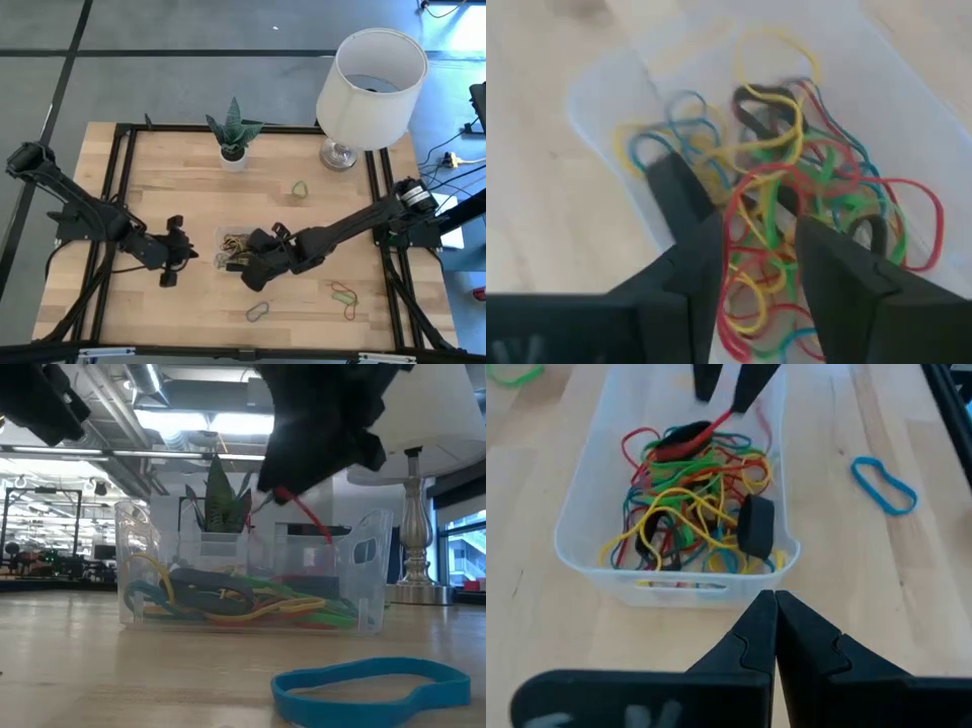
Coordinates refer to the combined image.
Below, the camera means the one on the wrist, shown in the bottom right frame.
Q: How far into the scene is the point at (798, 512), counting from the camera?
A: approx. 292 mm
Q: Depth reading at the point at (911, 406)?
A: approx. 368 mm
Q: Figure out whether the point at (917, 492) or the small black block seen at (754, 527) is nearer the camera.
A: the small black block seen at (754, 527)
